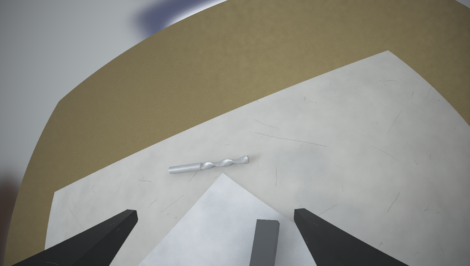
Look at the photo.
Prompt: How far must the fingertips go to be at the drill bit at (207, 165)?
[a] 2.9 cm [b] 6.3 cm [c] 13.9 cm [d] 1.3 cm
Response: [c] 13.9 cm

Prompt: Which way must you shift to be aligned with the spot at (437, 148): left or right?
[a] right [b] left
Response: [a] right

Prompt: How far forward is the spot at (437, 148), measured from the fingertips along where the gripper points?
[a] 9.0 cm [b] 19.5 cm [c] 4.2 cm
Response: [c] 4.2 cm

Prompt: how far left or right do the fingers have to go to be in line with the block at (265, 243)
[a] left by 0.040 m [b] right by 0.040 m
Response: [b] right by 0.040 m

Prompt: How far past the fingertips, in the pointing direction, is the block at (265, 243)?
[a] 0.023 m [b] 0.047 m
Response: [b] 0.047 m

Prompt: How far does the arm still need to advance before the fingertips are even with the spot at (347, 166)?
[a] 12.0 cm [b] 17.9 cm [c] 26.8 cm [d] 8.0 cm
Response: [d] 8.0 cm

